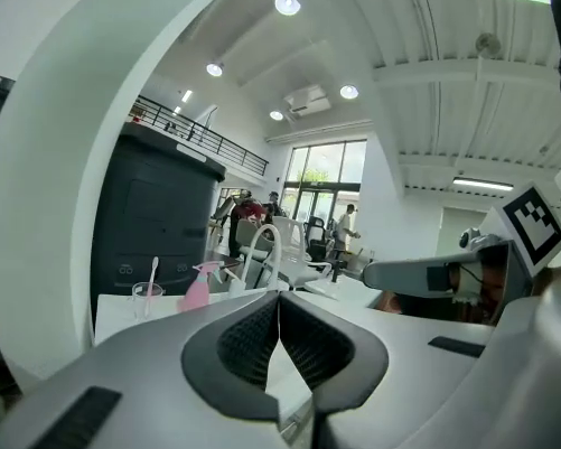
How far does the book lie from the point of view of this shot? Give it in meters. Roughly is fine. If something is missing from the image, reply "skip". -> skip
Next, the distance between the spot at pixel [315, 271] and the bottle at [195, 289]. Give it in meters. Roughly is fine. If something is missing from the image, reply "skip". -> Around 1.2 m.
